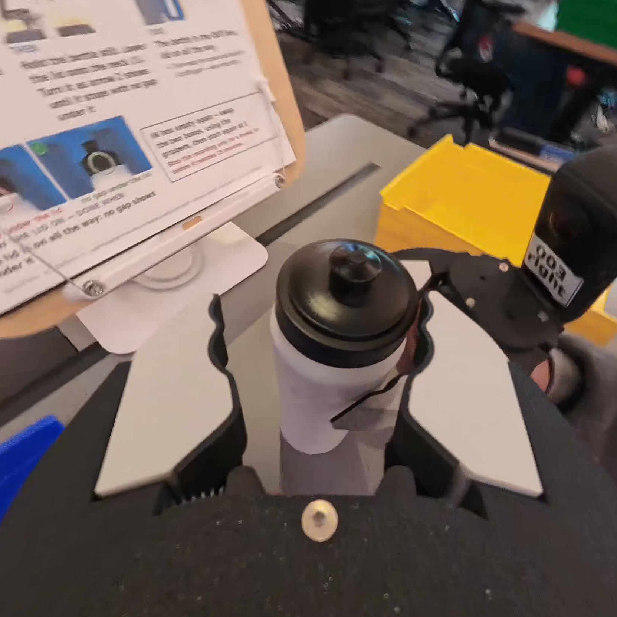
> Along the viewing direction, how far away is the spot at pixel 108,209? Round it. Spell it out.
Twenty-three centimetres
> The spot at pixel 46,409 and the spot at pixel 564,82: which is further from the camera?
The spot at pixel 564,82
> Of the spot at pixel 251,167 and the spot at pixel 605,199, is the latter farther from the camera? Return a boolean.
False
